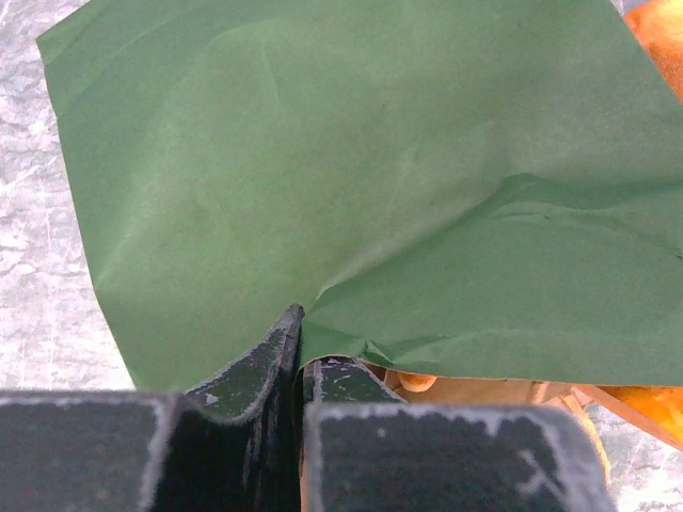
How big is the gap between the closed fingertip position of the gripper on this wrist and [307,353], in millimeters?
45

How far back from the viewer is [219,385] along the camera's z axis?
0.276 ft

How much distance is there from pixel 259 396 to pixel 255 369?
0.016 meters

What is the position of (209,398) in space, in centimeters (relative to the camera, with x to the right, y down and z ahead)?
(-2.2, 2.4, 7.7)

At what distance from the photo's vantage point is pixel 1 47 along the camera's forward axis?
0.339m

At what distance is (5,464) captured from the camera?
3.0 cm

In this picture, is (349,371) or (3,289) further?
(3,289)

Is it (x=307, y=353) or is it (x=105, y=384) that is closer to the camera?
(x=307, y=353)

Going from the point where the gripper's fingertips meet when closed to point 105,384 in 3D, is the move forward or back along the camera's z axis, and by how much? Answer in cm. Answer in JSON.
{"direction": "forward", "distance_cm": 16.2}

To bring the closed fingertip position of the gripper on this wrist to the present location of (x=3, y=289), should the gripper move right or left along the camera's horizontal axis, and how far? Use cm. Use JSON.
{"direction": "left", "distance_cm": 23.6}

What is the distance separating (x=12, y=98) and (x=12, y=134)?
0.028 m

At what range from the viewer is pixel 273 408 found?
0.248 feet

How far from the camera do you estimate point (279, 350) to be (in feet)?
0.343

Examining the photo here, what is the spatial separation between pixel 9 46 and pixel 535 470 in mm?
441

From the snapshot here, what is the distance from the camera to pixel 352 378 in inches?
3.49

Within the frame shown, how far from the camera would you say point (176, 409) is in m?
0.035

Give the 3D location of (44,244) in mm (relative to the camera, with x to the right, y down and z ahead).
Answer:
(-215, -8, 323)

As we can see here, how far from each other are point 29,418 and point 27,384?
1.177ft

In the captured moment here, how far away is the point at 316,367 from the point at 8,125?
36.3 centimetres

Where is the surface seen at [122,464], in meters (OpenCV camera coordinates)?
(-0.015, 0.014, 0.031)

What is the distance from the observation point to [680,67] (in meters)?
0.238

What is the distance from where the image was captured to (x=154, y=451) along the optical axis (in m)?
0.032

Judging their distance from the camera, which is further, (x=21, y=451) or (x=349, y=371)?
(x=349, y=371)

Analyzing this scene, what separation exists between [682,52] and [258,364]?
0.871 feet

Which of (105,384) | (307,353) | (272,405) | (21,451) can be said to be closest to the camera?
(21,451)

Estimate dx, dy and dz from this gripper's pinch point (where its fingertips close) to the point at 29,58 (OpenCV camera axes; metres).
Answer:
(-0.223, -0.167, 0.186)

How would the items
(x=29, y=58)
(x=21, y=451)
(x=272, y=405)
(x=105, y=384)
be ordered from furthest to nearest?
(x=29, y=58), (x=105, y=384), (x=272, y=405), (x=21, y=451)
